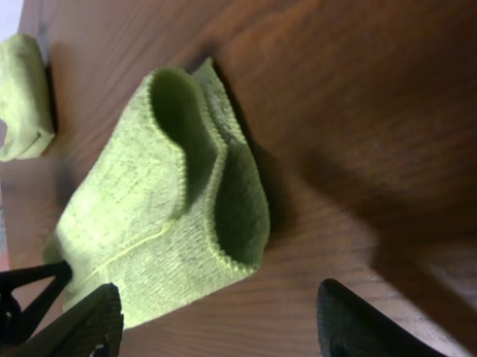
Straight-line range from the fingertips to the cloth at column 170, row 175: 69 mm.
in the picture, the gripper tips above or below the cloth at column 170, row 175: Below.
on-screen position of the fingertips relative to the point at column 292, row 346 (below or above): Above.
